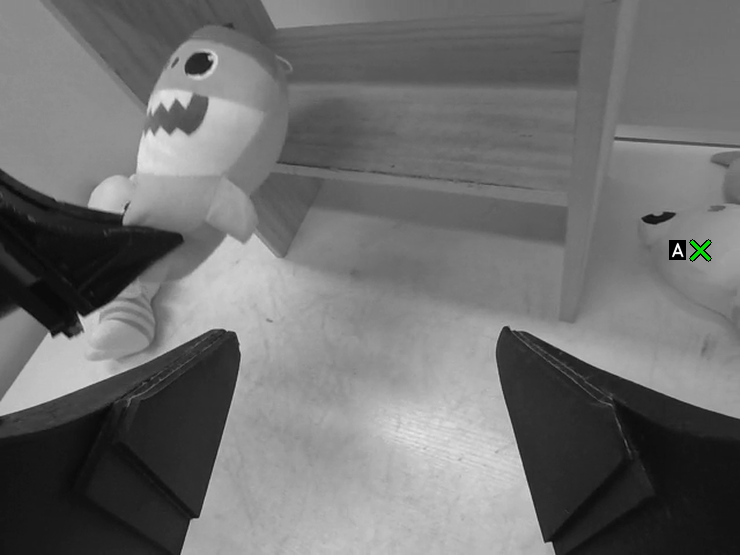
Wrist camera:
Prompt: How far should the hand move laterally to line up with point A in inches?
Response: Looks like 11.5 inches to the right.

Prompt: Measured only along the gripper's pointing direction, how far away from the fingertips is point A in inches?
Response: About 7.4 inches, forward only.

